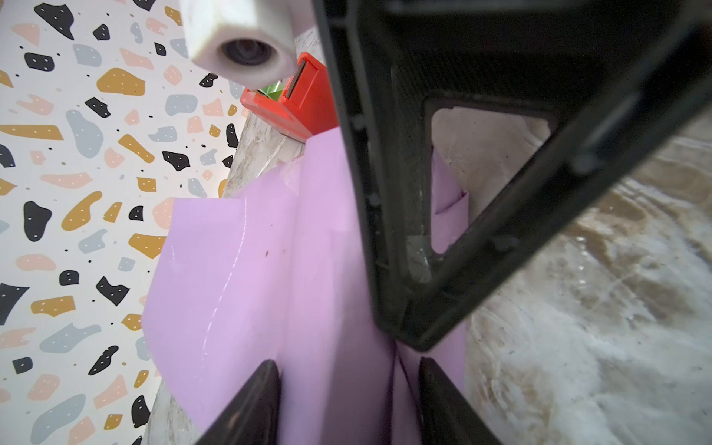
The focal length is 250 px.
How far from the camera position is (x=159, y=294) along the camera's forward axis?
0.171 metres

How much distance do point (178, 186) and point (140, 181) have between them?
0.054 meters

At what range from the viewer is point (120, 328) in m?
0.411

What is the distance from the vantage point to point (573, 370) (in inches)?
3.82

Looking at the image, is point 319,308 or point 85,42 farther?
point 85,42

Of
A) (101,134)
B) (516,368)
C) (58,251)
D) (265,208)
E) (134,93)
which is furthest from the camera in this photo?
(134,93)

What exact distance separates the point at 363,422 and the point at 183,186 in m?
0.537

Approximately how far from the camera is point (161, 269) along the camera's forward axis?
17.8cm

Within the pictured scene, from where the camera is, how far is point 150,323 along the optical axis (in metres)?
0.168

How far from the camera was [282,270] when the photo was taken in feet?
0.386

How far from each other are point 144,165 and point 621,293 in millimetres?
592

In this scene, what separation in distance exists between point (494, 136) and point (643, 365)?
114 mm

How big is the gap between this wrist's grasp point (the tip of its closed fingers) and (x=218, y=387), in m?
0.063

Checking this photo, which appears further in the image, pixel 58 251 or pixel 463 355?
pixel 58 251

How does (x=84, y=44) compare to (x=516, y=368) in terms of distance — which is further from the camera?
(x=84, y=44)

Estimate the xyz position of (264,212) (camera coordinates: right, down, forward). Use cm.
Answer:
(-4.9, -1.2, 14.2)

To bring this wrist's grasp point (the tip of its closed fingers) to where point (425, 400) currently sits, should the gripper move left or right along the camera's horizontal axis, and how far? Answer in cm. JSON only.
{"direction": "right", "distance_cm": 2.5}

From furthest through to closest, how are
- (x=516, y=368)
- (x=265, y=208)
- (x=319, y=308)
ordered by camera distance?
(x=265, y=208), (x=516, y=368), (x=319, y=308)

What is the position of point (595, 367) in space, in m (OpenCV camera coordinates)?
(0.092, 0.046, 0.093)

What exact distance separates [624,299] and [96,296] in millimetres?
591

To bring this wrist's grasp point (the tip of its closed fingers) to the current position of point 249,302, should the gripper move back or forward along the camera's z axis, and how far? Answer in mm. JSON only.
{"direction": "forward", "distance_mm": 28}

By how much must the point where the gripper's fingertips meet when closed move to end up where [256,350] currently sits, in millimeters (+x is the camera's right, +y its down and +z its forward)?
(-40, -4, 14)

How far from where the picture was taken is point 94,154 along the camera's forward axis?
39.3cm

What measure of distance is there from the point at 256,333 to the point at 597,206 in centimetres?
15.7

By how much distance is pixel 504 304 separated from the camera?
0.389 ft

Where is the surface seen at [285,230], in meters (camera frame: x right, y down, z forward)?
(-0.033, -0.002, 0.126)

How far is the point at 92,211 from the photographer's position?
39.0cm
